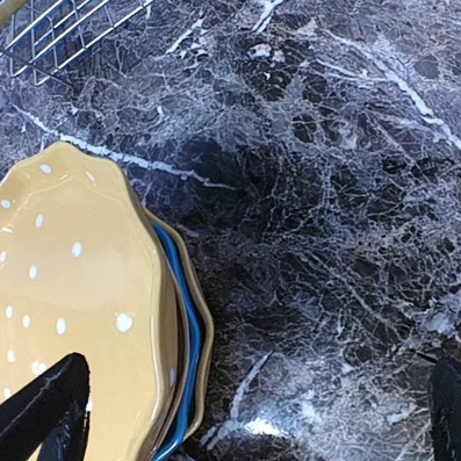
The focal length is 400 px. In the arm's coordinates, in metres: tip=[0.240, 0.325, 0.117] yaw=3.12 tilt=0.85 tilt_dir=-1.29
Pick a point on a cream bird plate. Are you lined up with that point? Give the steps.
Cream bird plate: pixel (64, 269)
Going straight down, the gripper lands at: (328, 353)
Gap right in the image: about -0.122 m
Gap up in the image: about 0.038 m
Image right, in the arm's axes = (cos(yaw), sin(yaw)) = (cos(3.12), sin(3.12)) = (-1.000, 0.022)
Image up, in the arm's axes = (-sin(yaw), cos(yaw)) = (-0.022, -1.000)
Move = gap right * image right + gap up * image up = -0.122 * (-1.000, 0.022) + 0.038 * (-0.022, -1.000) = (0.121, -0.041) m
Goal = tip + move = (0.240, 0.325) + (0.121, -0.041) = (0.361, 0.284) m
Length of the move = sqrt(0.121^2 + (-0.041)^2) = 0.128 m
Lined up (within 0.02 m)? 0.128 >= 0.02, so no
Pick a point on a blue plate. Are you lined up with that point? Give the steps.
Blue plate: pixel (178, 434)
Going straight down, the gripper lands at: (328, 353)
Gap right in the image: about -0.061 m
Gap up in the image: about -0.038 m
Image right, in the arm's axes = (cos(yaw), sin(yaw)) = (cos(3.12), sin(3.12)) = (-1.000, 0.022)
Image up, in the arm's axes = (-sin(yaw), cos(yaw)) = (-0.022, -1.000)
Move = gap right * image right + gap up * image up = -0.061 * (-1.000, 0.022) + (-0.038) * (-0.022, -1.000) = (0.062, 0.037) m
Goal = tip + move = (0.240, 0.325) + (0.062, 0.037) = (0.302, 0.362) m
Length of the move = sqrt(0.062^2 + 0.037^2) = 0.072 m
Lined up (within 0.02 m)? 0.072 >= 0.02, so no
